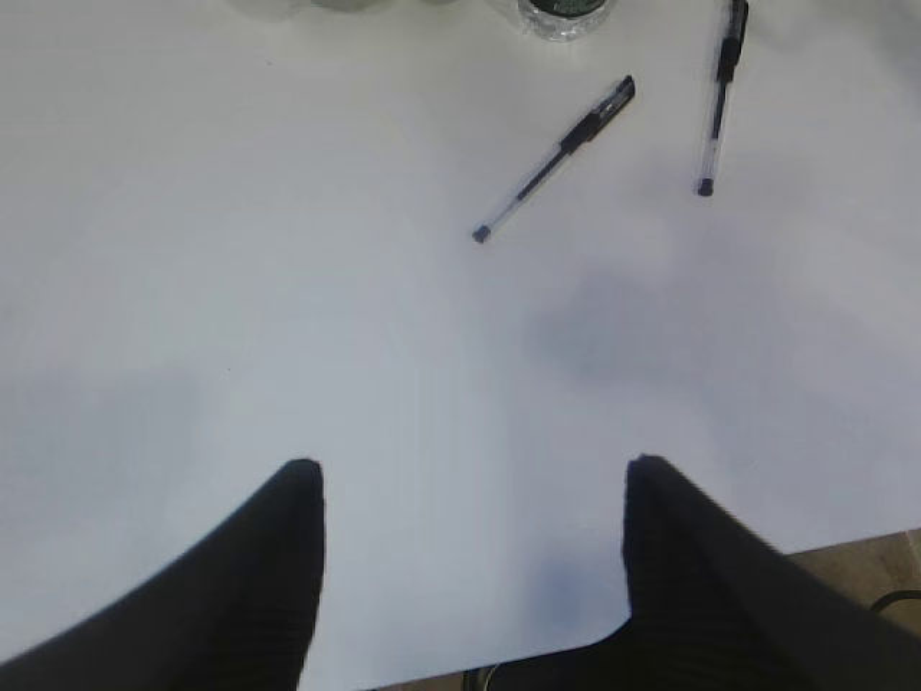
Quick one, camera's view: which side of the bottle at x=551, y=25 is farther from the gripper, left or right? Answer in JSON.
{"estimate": "right"}

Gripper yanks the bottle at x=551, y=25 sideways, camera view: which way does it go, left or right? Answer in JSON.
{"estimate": "left"}

